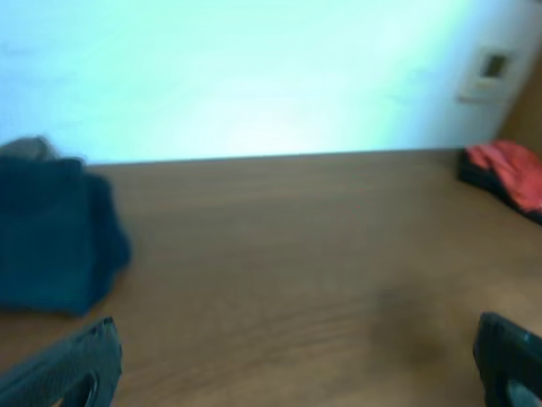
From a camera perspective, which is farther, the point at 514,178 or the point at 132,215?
the point at 514,178

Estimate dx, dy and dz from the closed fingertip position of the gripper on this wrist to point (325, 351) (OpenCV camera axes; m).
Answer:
(0.052, 0.123, 0.290)

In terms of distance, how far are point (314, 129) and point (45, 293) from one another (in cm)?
54.4

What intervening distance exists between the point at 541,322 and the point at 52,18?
0.76 meters

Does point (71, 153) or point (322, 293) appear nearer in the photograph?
point (322, 293)

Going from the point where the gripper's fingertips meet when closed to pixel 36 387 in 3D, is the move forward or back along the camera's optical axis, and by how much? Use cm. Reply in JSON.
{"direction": "back", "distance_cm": 2.6}

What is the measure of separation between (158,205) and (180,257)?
11.6 cm

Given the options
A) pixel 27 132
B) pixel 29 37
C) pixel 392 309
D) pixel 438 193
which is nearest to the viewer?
pixel 392 309

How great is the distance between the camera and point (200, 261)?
18.42 inches

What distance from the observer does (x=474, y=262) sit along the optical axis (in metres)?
0.55

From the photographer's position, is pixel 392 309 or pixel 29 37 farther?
pixel 29 37

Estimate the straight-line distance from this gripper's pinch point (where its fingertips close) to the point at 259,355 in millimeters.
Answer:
302

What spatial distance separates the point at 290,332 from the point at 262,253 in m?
0.13

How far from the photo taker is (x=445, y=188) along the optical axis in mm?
747

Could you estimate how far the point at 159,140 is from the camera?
24.93 inches

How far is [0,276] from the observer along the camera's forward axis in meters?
0.34

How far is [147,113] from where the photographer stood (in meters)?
0.60

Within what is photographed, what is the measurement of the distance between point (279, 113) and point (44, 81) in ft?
1.20

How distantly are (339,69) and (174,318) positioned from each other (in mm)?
529

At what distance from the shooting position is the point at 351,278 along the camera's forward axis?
1.582ft

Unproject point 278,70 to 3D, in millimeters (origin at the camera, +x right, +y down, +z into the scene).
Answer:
(14, -233, 644)

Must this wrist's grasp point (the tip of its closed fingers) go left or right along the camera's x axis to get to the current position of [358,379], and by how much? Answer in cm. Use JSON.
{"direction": "right", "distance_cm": 8.2}

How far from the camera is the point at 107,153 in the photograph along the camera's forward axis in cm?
61.2

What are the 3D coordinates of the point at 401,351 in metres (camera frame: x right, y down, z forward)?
(0.146, 0.165, 0.397)

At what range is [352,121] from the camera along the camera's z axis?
76.8 cm

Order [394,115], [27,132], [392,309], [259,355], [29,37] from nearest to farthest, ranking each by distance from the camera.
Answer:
[259,355]
[392,309]
[29,37]
[27,132]
[394,115]

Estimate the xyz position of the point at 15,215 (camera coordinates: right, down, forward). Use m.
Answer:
(-0.272, 0.013, 0.410)
